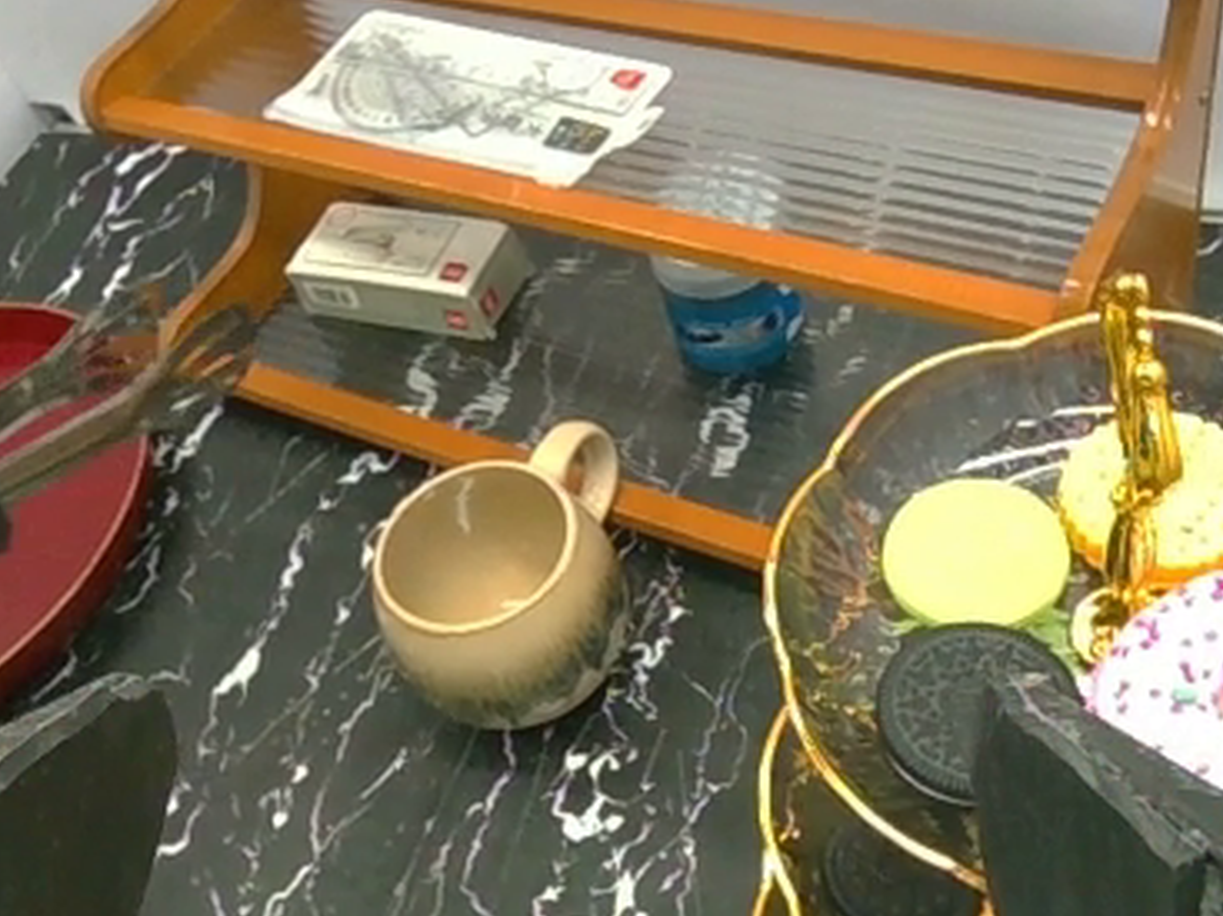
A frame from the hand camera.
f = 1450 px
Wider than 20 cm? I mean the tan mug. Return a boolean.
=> False
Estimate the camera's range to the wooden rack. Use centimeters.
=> 53.2 cm.
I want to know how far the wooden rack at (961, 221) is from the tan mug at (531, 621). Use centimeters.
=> 21.8 cm.
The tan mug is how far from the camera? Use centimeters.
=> 55.0 cm.
